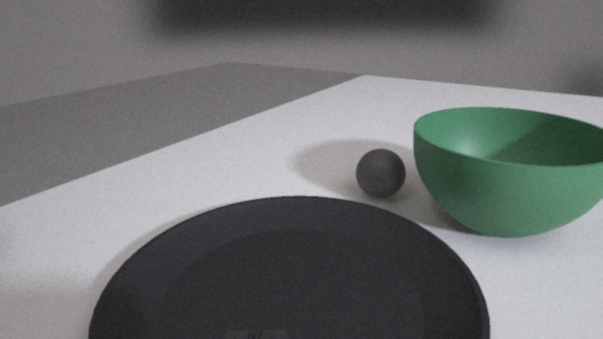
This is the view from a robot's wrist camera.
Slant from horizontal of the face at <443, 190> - 69°
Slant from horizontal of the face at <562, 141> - 81°
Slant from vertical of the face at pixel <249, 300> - 90°
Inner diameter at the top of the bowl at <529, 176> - 12.1 centimeters
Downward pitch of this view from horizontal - 23°
